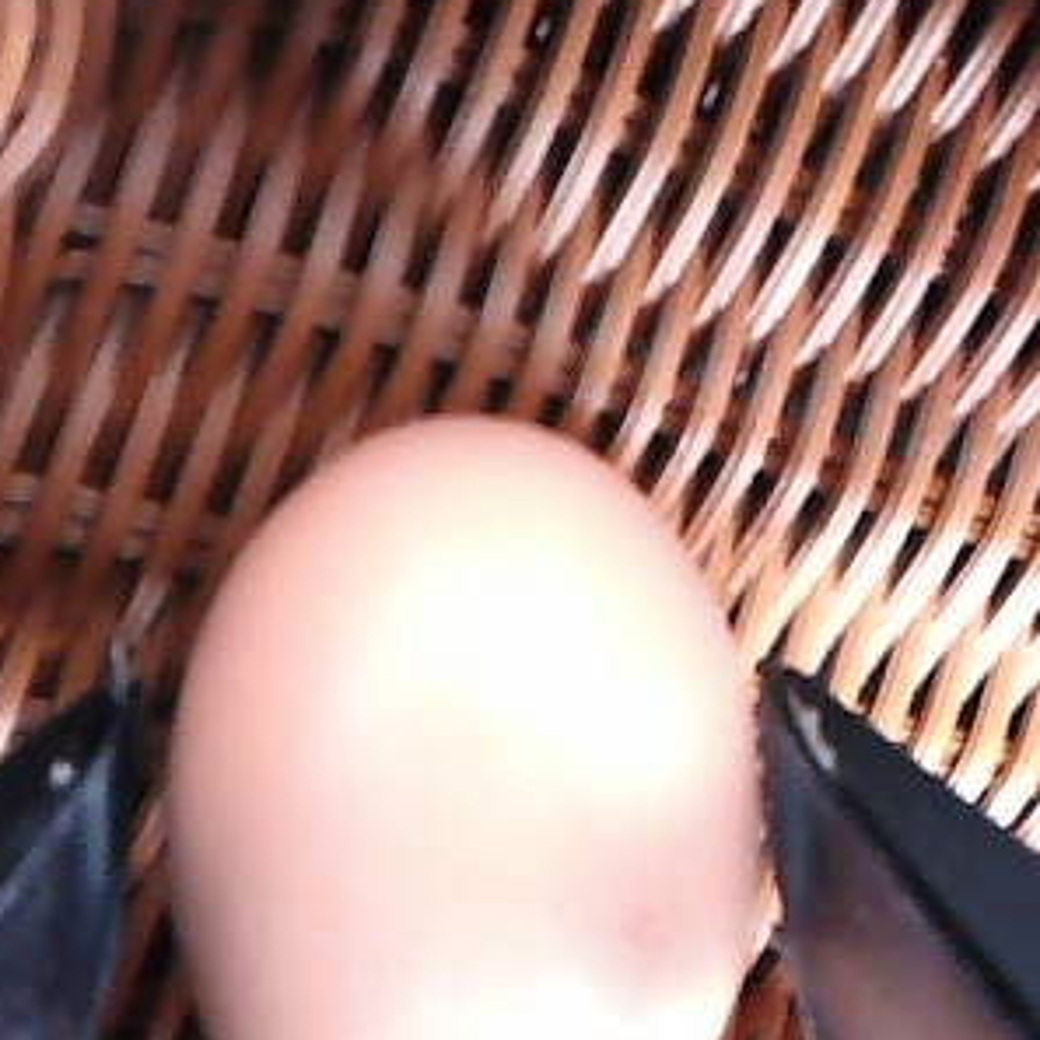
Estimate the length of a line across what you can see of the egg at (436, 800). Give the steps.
Physical span ≈ 4.2 cm
Opposite edges: (169, 800), (761, 800)
Span in the image = 761 - 169 = 592 px
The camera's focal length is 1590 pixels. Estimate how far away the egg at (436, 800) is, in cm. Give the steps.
Distance from the camera = focal length × physical span / span in the image = 1590 × 4.2 / 592 = 11.3 cm
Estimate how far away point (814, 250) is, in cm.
13.7
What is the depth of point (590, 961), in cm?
10.3
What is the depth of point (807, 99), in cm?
13.3
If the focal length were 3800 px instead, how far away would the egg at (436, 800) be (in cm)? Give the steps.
Distance from the camera = focal length × physical span / span in the image = 3800 × 4.2 / 592 = 27.0 cm
